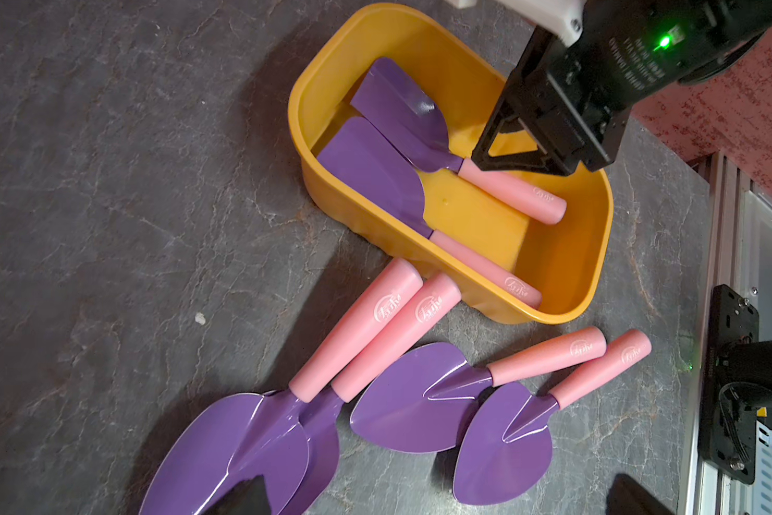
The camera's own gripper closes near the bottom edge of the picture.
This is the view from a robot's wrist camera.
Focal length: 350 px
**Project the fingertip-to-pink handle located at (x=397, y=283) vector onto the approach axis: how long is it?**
138 millimetres.

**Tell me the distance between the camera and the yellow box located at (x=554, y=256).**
316 millimetres.

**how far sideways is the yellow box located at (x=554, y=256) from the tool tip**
Right 109 millimetres.

